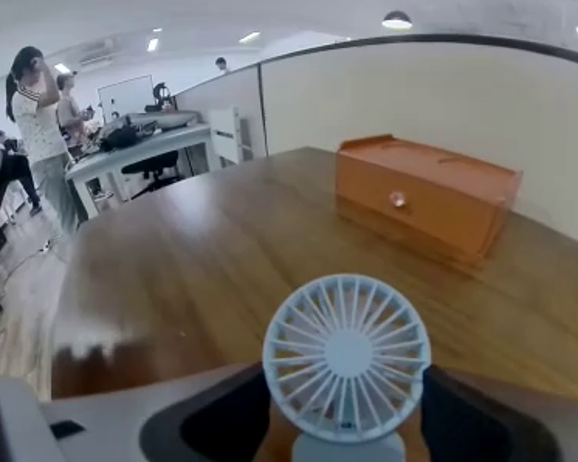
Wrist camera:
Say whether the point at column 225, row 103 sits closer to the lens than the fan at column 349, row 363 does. no
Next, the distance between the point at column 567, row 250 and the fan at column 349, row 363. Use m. 0.373
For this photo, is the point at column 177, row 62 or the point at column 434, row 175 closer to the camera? point at column 434, row 175
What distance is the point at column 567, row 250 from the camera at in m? 0.180
